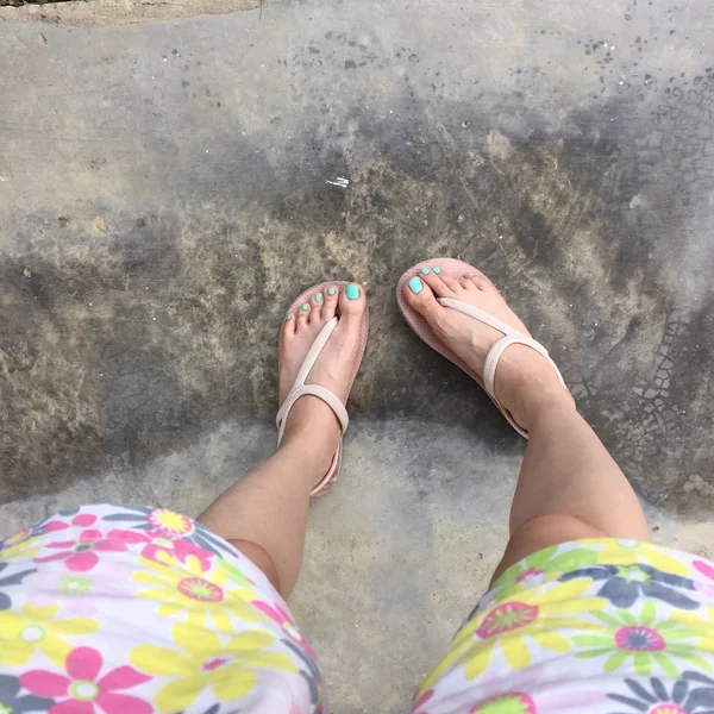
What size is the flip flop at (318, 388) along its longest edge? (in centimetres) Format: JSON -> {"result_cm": 24.5}
